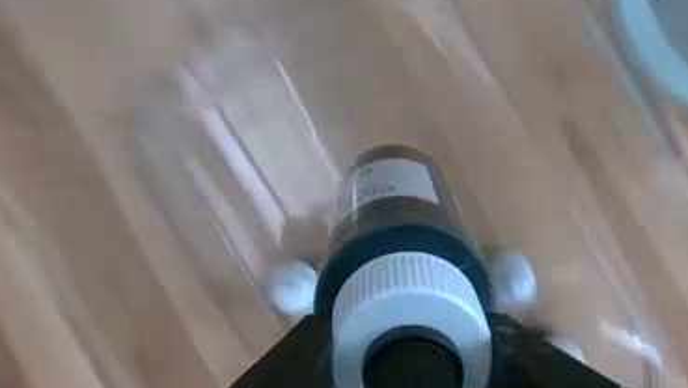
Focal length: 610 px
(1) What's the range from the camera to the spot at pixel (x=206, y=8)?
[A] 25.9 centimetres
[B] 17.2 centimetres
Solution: [A] 25.9 centimetres
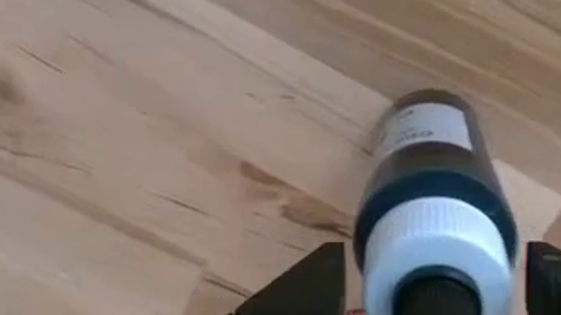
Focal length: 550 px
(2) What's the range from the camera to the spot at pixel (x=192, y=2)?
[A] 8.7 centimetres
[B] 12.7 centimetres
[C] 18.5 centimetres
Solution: [C] 18.5 centimetres
